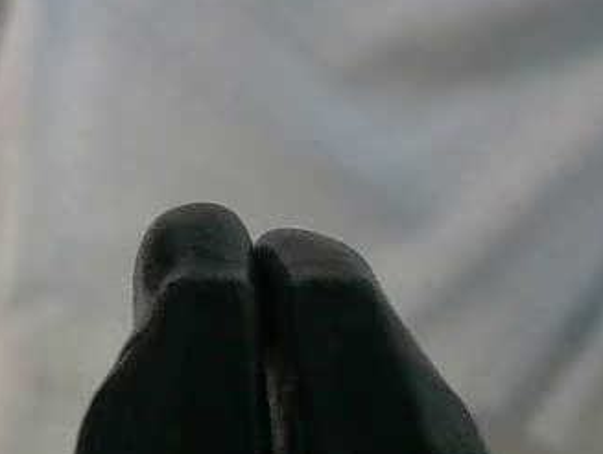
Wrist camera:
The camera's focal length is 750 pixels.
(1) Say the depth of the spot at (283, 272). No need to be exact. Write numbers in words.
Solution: Seventy-nine millimetres.
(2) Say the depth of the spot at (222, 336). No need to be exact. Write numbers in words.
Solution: Sixty-seven millimetres.
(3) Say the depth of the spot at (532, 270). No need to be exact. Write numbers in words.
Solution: One hundred sixty-nine millimetres.
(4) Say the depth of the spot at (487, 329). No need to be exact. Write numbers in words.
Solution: One hundred seventy-four millimetres.
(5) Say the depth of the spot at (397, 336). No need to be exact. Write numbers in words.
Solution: Seventy-one millimetres.
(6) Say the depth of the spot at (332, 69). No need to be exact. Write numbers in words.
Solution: One hundred seventy-four millimetres.
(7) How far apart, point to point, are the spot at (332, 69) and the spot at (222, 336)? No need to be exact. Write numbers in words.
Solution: One hundred seventeen millimetres.
